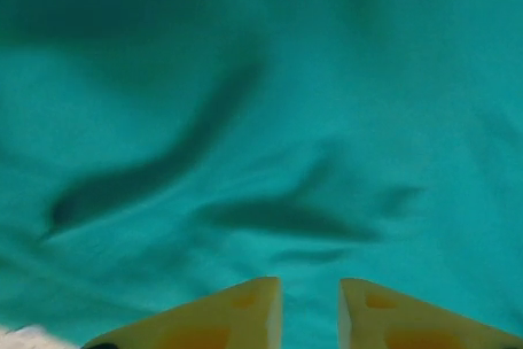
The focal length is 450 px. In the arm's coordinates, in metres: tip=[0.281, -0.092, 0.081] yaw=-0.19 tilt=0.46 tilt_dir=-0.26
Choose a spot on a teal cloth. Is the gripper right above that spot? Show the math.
Teal cloth: pixel (220, 74)
Going straight down, the gripper lands at: (224, 158)
Gap right in the image ≈ 0.002 m
Gap up in the image ≈ 0.028 m
Image right, in the arm's axes = (cos(yaw), sin(yaw)) = (cos(-0.19), sin(-0.19)) = (0.982, -0.189)
Image up, in the arm's axes = (-sin(yaw), cos(yaw)) = (0.189, 0.982)
Move = gap right × image right + gap up × image up = 0.002 × (0.982, -0.189) + 0.028 × (0.189, 0.982) = (0.007, 0.027) m
Goal = tip + move = (0.281, -0.092) + (0.007, 0.027) = (0.288, -0.065) m
Length of the move = √(0.007² + 0.027²) = 0.028 m
Lined up (within 0.02 m)? 0.028 ≥ 0.02, so no
